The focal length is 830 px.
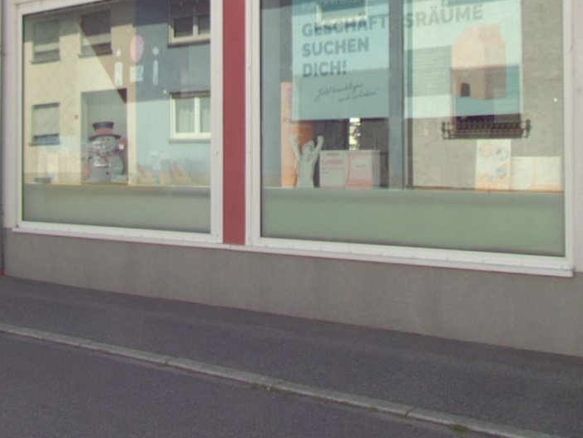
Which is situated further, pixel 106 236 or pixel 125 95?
pixel 125 95

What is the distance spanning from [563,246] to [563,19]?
1633 mm

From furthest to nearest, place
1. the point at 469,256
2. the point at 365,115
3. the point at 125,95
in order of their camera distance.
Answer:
the point at 125,95 > the point at 365,115 > the point at 469,256

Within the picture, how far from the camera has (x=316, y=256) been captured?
7512 millimetres

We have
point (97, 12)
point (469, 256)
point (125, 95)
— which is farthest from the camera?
point (97, 12)

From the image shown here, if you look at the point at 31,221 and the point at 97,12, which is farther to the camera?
the point at 97,12

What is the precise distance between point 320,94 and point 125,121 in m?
3.17

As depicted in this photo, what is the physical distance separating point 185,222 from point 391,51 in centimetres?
278

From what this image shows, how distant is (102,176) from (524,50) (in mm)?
5031

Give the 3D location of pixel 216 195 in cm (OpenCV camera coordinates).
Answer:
(-75, -23, 819)

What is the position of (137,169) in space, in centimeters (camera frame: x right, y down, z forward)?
(-182, -57, 969)

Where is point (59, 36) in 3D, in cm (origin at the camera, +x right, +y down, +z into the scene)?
(-298, -227, 1028)

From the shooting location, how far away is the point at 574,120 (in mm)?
6362

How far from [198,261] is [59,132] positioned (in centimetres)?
326

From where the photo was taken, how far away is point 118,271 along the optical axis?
29.2ft

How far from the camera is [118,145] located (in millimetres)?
9700

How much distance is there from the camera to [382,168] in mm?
7380

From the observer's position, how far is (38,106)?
1024 centimetres

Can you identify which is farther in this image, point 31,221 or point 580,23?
point 31,221

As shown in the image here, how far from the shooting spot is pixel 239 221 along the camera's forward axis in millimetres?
8026

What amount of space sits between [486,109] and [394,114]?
0.81 m

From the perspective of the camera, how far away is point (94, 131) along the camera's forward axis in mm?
10059

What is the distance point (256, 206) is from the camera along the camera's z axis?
26.1 feet
